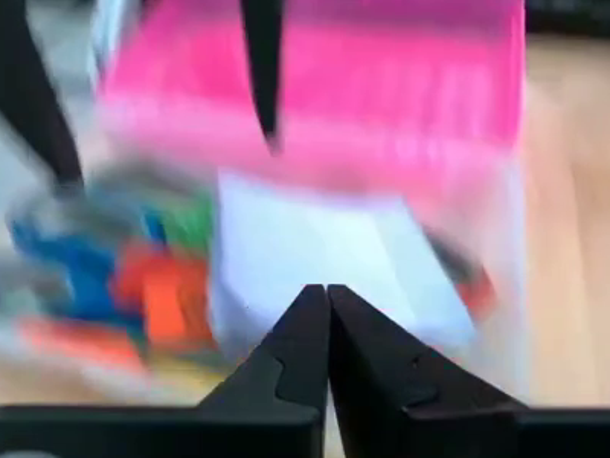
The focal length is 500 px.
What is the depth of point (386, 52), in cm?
28.9
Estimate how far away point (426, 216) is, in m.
0.225
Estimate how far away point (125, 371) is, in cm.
15.0
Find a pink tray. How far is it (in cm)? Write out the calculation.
Location: (403, 61)
Endpoints: (109, 72), (521, 87)
Size in pixels = √((521 - 109)² + (87 - 72)²) = 412 px
Real size ≈ 22.0 cm
Depth = focal length · real size / size in pixels = 500 · 22.0 / 412 = 26.7 cm
